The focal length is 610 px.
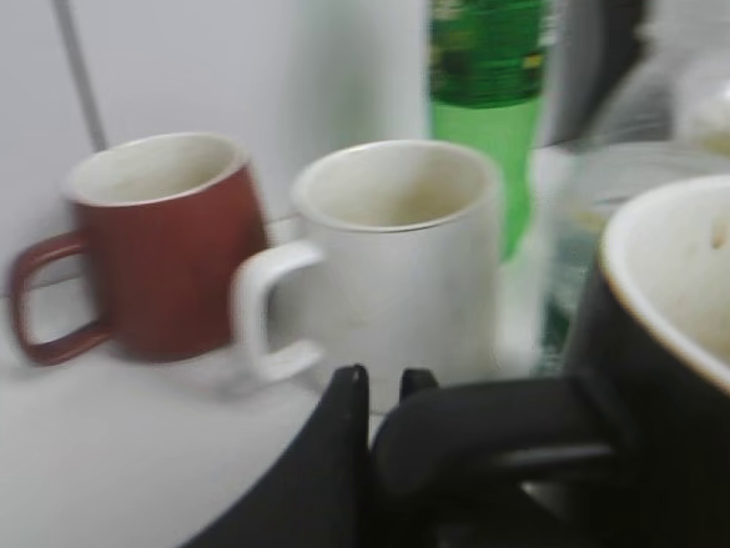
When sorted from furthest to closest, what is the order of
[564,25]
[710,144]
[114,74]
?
[564,25] → [114,74] → [710,144]

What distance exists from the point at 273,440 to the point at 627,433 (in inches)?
7.57

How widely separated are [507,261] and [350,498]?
274mm

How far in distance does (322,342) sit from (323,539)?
18.4 centimetres

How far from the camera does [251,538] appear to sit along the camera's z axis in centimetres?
6.7

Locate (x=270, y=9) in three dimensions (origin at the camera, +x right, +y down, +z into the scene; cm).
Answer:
(-5.3, -14.8, 34.0)

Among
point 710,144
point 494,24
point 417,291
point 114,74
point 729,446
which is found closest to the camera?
point 729,446

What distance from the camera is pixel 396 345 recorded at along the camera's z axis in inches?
9.31

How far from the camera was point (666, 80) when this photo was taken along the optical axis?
148mm

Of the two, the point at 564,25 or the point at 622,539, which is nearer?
the point at 622,539

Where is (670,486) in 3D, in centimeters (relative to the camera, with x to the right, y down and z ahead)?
(3.5, 2.4, 7.1)

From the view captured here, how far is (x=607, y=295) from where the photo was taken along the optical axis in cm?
8.3

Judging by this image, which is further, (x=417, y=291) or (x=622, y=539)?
(x=417, y=291)

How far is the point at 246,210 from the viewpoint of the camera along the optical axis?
0.280 metres

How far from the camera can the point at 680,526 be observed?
0.071 meters

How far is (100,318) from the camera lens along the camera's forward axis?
28.9 cm

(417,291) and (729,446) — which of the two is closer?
(729,446)

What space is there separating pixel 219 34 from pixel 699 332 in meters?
0.297

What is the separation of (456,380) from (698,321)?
13.9 centimetres

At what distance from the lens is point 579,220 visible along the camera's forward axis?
0.565 ft

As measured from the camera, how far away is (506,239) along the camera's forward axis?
32.3 cm

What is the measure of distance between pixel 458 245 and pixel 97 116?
0.220 m

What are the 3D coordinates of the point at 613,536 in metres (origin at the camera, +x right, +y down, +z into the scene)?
(0.032, 0.034, 0.081)
